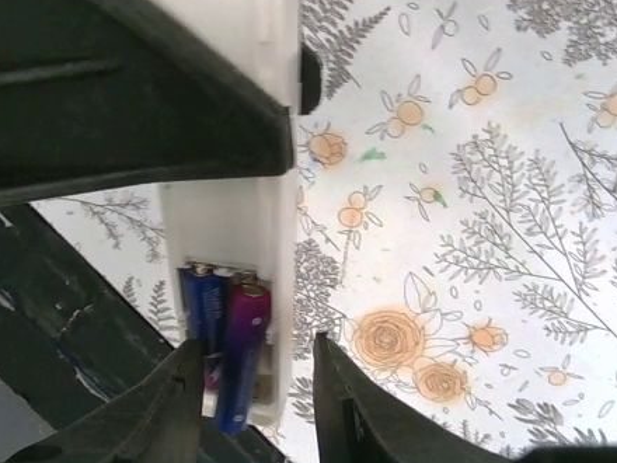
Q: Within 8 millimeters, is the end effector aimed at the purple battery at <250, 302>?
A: nope
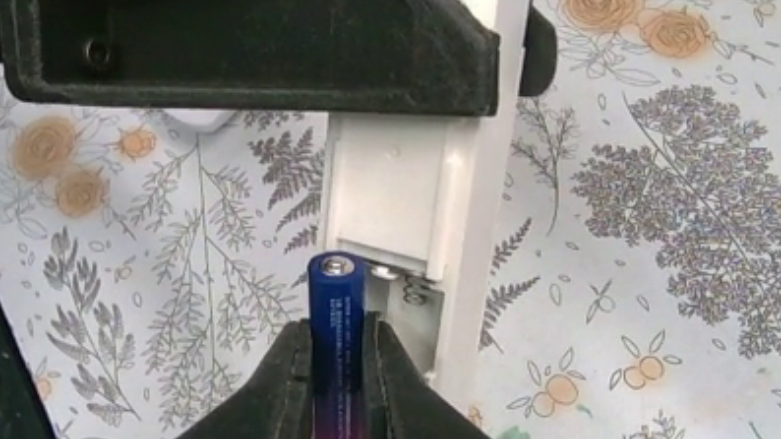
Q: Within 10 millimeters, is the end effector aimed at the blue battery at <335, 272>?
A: nope
